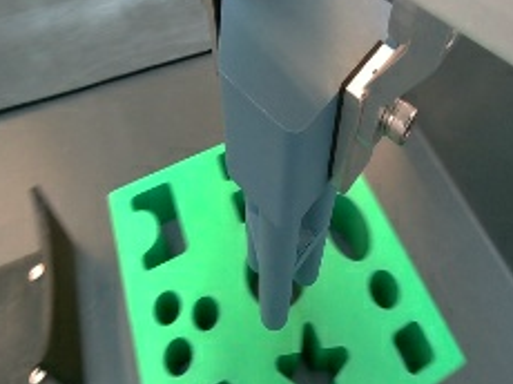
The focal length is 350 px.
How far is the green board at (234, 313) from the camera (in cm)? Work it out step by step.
Actual size ~ 24.0 cm
Endpoints: (131, 332), (421, 279)
Apparent size = sqrt((421 - 131)**2 + (332 - 279)**2) = 295 px
Depth = focal length * actual size / apparent size = 350 * 24.0 / 295 = 28.5 cm
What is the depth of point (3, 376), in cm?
29.3
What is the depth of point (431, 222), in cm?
38.0
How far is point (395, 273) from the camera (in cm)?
29.8
